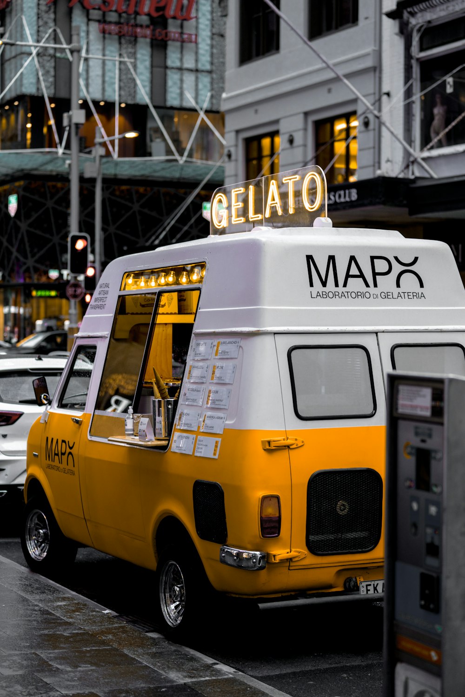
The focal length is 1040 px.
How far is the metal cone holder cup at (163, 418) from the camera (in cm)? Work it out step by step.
Opposite edges: (162, 398), (163, 438)
Real span ≈ 26.7 cm
Apparent span = √((163 - 162)² + (438 - 398)²) = 40 px
Distance = focal length × real span / apparent span = 1040 × 26.7 / 40 = 694.2 cm
